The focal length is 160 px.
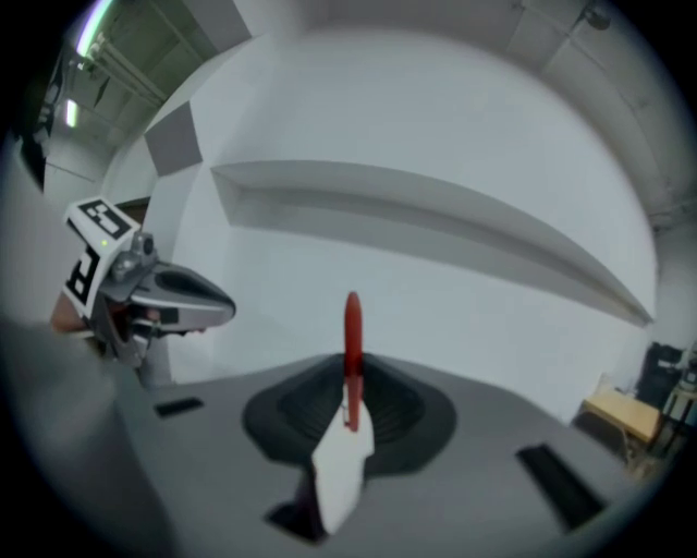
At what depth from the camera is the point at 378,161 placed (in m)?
0.318

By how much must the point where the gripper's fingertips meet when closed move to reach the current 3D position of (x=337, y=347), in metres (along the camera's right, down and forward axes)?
(-0.037, 0.168, 0.376)

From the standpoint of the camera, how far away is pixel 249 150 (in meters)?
0.352

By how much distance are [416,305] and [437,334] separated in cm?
11.4

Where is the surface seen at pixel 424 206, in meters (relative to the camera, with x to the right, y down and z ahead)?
(0.221, -0.211, 0.455)

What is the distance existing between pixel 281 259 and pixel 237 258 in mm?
184

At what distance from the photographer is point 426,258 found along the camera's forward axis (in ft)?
1.534

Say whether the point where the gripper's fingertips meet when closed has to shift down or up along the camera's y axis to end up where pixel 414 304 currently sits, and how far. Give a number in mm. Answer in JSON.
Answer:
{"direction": "down", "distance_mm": 33}

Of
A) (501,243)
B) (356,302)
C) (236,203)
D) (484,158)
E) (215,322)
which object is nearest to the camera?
(356,302)

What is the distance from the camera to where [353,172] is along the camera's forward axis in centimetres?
36.2

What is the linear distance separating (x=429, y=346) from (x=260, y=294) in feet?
1.870

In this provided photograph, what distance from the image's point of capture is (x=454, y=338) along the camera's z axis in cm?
45.0

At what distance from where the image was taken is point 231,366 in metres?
0.511

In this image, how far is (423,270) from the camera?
46.8 centimetres

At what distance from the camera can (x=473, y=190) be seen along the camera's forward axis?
29.6cm

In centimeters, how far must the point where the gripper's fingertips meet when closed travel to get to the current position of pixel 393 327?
40.0

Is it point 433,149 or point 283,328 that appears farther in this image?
point 283,328

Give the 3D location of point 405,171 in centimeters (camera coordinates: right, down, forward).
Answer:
(11.8, -22.7, 31.4)

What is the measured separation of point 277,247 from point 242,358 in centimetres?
42.9

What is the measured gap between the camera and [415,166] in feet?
1.015

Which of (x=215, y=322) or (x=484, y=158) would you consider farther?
(x=484, y=158)

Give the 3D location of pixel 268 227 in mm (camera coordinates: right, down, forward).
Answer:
(-286, -167, 519)

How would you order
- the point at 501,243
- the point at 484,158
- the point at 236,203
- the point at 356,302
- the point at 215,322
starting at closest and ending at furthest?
1. the point at 356,302
2. the point at 215,322
3. the point at 484,158
4. the point at 501,243
5. the point at 236,203

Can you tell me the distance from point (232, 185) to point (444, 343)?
911 mm

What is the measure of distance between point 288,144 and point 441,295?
1.979ft

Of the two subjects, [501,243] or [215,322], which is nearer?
[215,322]

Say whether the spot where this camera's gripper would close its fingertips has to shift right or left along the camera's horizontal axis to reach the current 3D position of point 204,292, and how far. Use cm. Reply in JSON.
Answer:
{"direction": "left", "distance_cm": 16.4}
